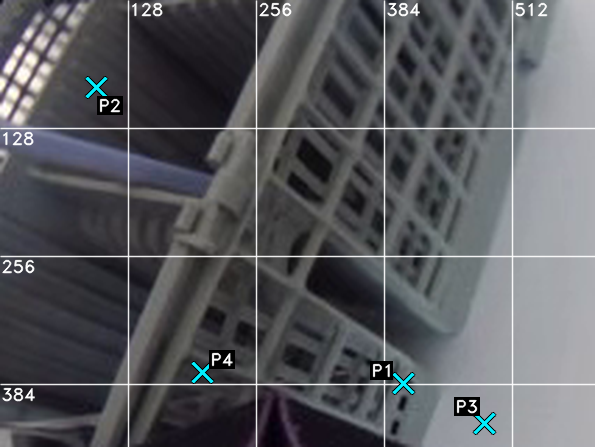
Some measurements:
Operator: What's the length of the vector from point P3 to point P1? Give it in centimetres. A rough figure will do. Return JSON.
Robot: {"result_cm": 3}
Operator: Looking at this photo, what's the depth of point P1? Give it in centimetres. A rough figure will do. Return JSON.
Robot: {"result_cm": 17}
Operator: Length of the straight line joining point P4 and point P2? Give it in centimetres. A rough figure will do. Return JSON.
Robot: {"result_cm": 12}
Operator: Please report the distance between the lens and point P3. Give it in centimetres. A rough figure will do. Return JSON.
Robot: {"result_cm": 17}
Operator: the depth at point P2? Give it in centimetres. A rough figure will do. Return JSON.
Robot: {"result_cm": 20}
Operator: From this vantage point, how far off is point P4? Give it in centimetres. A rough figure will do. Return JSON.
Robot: {"result_cm": 12}
